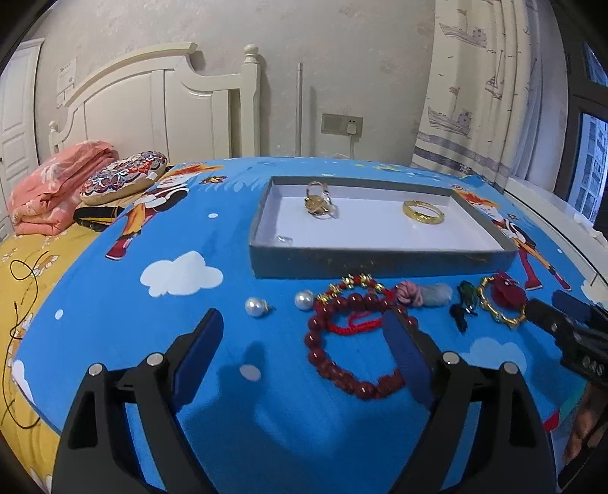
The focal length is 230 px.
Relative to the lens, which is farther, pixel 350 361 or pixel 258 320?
pixel 258 320

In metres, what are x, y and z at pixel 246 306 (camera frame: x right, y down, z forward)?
(-0.039, 0.039, 0.155)

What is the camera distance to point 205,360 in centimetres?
8.6

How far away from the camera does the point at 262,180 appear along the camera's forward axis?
15.27 inches

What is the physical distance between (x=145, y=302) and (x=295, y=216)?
7.38 inches

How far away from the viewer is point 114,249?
0.216 meters

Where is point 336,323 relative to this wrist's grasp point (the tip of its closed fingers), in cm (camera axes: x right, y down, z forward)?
(2.3, 1.6, 2.5)

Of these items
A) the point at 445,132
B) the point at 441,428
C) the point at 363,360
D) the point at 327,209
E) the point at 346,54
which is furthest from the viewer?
the point at 346,54

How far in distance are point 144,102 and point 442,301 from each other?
1.268 m

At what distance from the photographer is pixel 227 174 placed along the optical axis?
40.2cm

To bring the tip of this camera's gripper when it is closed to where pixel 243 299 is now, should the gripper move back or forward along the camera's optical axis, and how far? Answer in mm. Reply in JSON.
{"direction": "forward", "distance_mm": 41}

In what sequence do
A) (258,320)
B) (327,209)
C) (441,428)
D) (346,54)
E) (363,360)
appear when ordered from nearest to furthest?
(441,428) → (363,360) → (258,320) → (327,209) → (346,54)

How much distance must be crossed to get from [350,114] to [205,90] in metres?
0.623

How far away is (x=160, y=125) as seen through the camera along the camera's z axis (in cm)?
82.3

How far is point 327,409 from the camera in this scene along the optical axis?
106 millimetres

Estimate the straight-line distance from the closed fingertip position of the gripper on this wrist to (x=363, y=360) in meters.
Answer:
0.051

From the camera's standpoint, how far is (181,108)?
2.577 ft

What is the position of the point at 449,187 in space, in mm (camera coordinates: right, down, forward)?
(332, -142, 442)

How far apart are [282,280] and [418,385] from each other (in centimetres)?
13.8

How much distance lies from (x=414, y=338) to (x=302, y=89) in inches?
39.49

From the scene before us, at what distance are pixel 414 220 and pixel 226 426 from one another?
29.5 cm

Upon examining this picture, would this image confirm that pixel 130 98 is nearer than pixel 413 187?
No

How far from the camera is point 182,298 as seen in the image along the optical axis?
0.167 metres

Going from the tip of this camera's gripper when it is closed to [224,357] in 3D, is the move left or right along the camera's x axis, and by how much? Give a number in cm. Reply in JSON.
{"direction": "left", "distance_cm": 4.9}

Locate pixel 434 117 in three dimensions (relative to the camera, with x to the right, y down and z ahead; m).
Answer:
(0.446, -0.449, 0.608)

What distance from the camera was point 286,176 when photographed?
0.309 m
